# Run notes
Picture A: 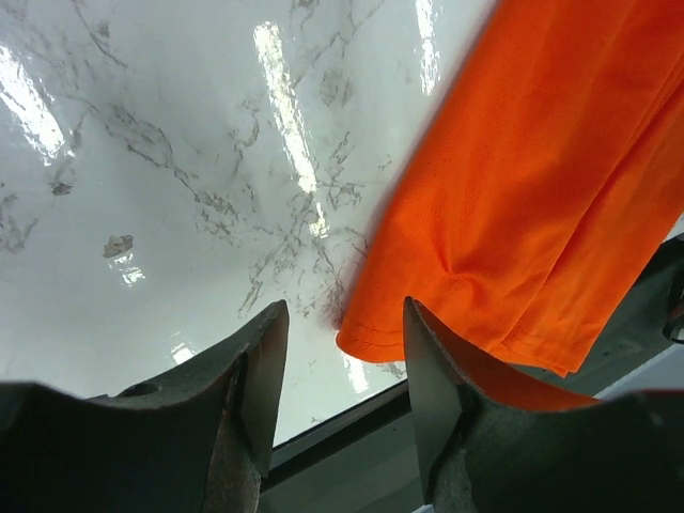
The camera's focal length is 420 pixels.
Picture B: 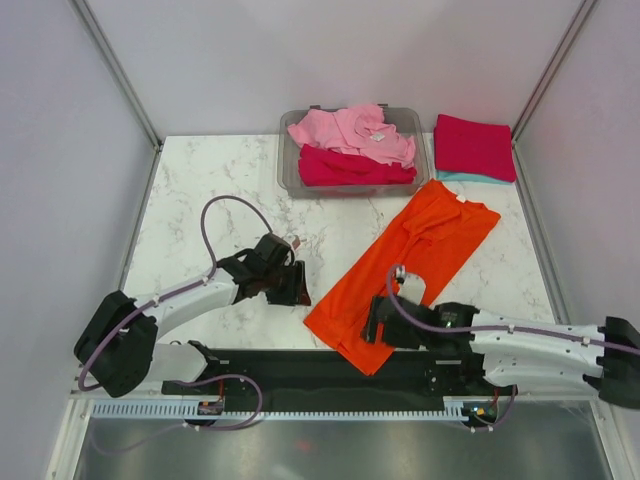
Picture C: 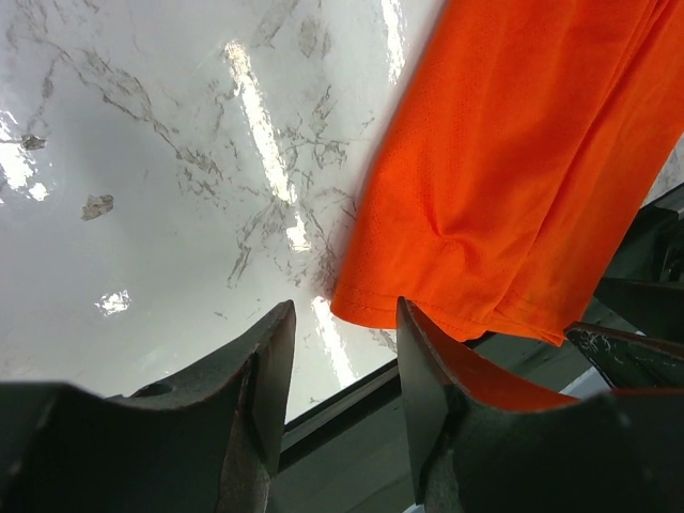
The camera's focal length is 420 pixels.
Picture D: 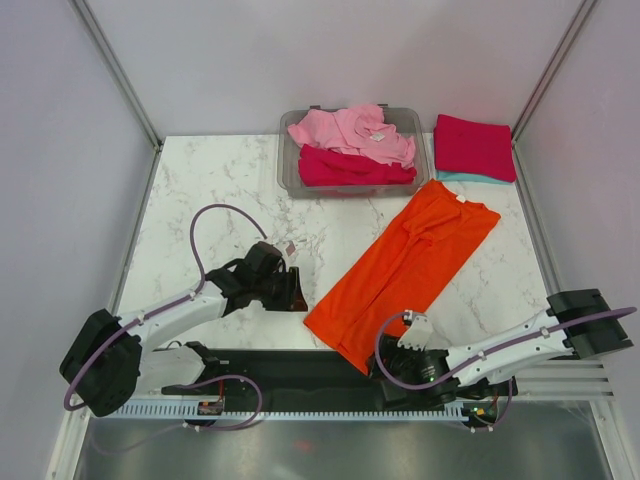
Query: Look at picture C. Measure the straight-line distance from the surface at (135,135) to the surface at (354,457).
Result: 21.4 cm
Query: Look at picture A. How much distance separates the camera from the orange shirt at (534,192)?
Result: 20.5 cm
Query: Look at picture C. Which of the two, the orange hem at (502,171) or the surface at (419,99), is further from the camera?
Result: the orange hem at (502,171)
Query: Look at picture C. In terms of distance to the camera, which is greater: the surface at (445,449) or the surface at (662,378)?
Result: the surface at (662,378)
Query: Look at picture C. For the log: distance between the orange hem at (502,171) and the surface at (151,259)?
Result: 16.4 cm
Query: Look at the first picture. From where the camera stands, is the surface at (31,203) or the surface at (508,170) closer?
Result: the surface at (31,203)
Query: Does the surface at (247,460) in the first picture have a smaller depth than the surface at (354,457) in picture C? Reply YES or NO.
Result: YES
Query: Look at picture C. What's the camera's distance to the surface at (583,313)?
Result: 29.7 cm
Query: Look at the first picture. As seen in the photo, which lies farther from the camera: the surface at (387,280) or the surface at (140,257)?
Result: the surface at (387,280)
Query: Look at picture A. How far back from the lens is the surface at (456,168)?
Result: 18.1 cm
